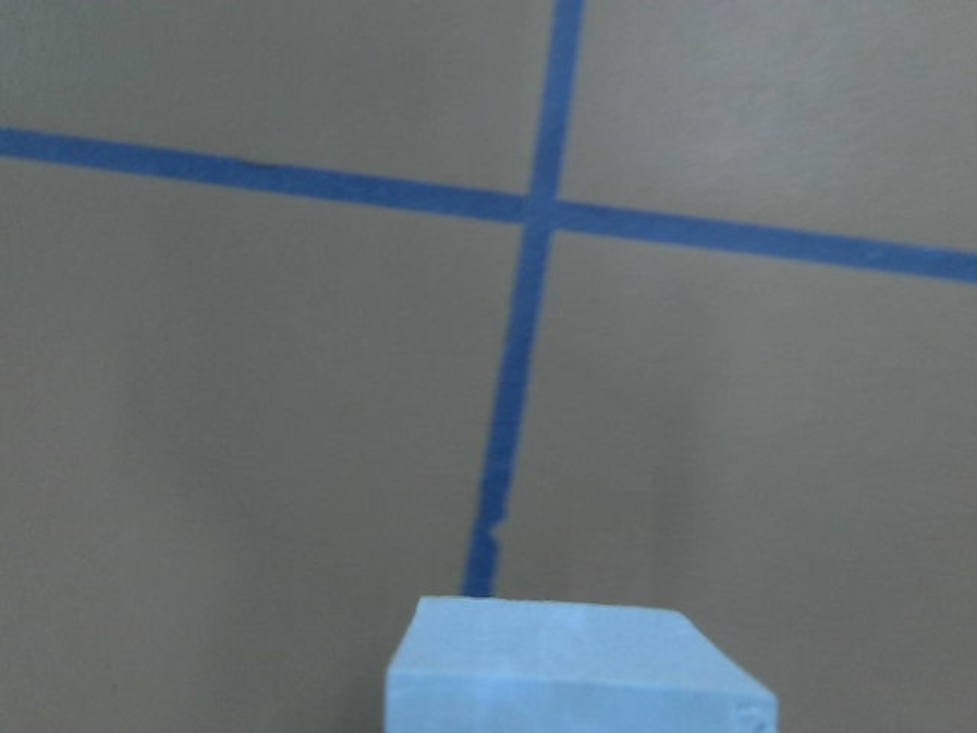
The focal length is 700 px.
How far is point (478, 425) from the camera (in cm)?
22.3
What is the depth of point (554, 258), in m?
0.228
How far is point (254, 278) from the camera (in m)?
0.230
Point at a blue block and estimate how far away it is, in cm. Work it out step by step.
Pixel: (483, 665)
Edge pixels: (390, 665), (735, 665)
Apparent size = 735 − 390 = 345 px
Real size ≈ 6.3 cm
Depth = focal length × real size / apparent size = 700 × 6.3 / 345 = 12.8 cm
